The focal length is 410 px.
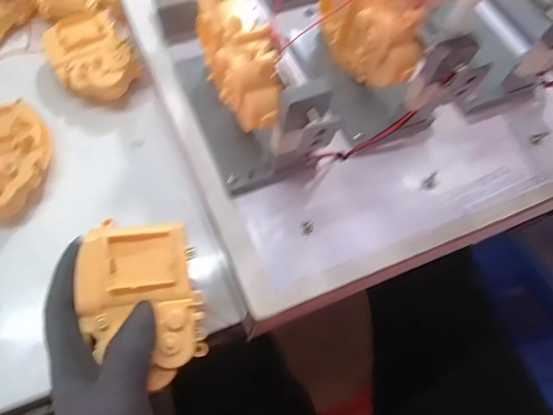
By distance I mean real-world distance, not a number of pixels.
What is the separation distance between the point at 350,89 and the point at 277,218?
123 millimetres

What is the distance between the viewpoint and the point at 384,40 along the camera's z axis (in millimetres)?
266

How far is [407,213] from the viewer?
0.993ft

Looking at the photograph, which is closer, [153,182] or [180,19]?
[180,19]

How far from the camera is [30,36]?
15.99 inches

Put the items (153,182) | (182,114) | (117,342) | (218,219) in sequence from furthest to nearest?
(153,182)
(182,114)
(218,219)
(117,342)

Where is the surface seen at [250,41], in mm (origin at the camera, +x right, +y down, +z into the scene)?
(-15, -95, 236)

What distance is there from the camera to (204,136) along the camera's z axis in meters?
0.297

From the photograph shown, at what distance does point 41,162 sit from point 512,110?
0.381 m

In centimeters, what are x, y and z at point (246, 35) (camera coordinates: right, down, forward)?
(-1.7, -9.8, 23.6)

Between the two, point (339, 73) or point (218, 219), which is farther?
point (339, 73)

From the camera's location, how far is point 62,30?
37.5 centimetres

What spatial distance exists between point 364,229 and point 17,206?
0.267 meters

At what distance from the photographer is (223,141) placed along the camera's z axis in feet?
0.967

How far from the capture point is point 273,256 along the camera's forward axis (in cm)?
27.2

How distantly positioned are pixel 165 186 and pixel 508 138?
0.278 meters

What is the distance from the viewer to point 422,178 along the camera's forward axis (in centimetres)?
30.8

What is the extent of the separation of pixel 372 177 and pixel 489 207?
0.084 m

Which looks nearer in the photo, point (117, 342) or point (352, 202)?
point (117, 342)

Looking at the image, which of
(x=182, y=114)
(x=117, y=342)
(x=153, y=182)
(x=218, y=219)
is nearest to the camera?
(x=117, y=342)

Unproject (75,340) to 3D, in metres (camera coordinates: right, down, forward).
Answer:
(-0.117, 0.077, 0.232)

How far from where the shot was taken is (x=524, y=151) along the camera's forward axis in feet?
1.085

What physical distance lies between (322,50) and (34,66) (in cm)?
28.2
